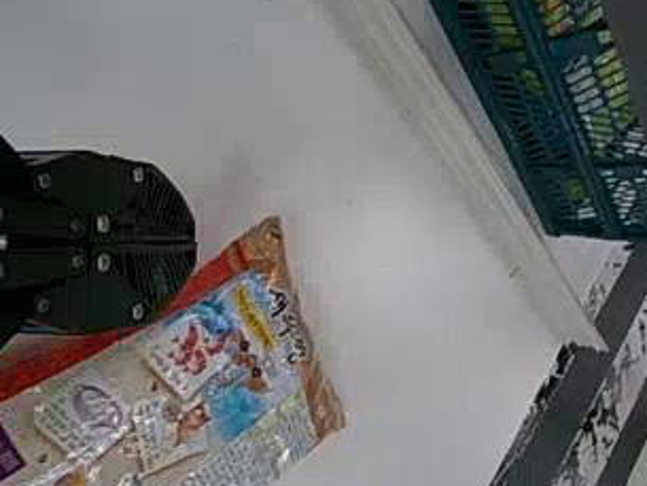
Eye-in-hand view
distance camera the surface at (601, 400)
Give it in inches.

84.9

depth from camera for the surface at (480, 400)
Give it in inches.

17.8

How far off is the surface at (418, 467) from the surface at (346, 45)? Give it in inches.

14.3

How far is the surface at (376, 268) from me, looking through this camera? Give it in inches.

14.2

